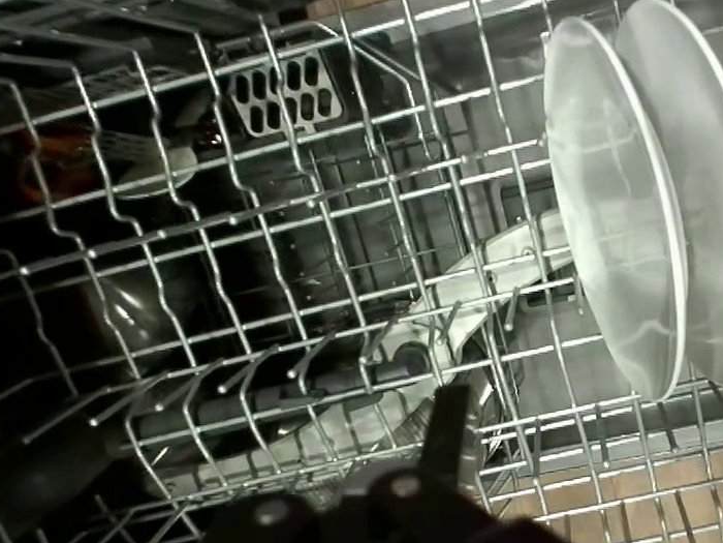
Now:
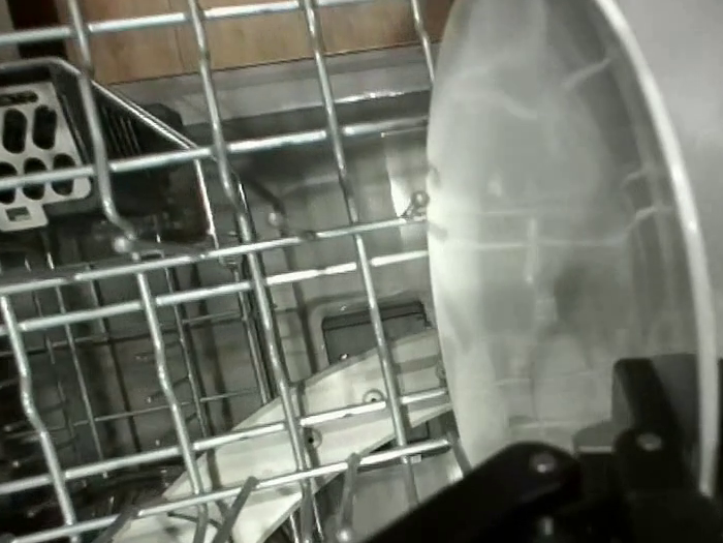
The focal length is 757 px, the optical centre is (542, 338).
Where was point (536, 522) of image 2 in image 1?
on the gripper
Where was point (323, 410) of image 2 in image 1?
[498, 260]
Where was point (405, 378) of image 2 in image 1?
[546, 239]
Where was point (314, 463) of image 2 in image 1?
[493, 292]
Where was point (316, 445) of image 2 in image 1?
[494, 281]
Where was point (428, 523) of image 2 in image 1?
on the gripper
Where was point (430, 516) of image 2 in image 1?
on the gripper
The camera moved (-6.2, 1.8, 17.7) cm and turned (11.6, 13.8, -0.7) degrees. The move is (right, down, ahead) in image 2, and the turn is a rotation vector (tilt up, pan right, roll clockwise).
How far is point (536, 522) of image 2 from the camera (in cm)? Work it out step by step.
In image 1: it moves with the camera, so can't triangulate
Depth by eye ≈ 11.3 cm
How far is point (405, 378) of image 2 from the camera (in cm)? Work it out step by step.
In image 1: (546, 239)
Lens distortion: small
Corrected for the turn = (546, 239) rotated by (-11.6, -13.8, 0.7) degrees = (360, 392)
Disparity in x = 360 - 405 = -45 px
Pixels from centre = 360 - 542 = -182 px
Depth = (focal length · move right - pixels from centre · move ahead) / disparity = (757 · (-6.2) - (-182) · 17.7) / (-45) = (-4693.4 - (-3221.4)) / (-45) = -1472 / (-45) = 32.7 cm
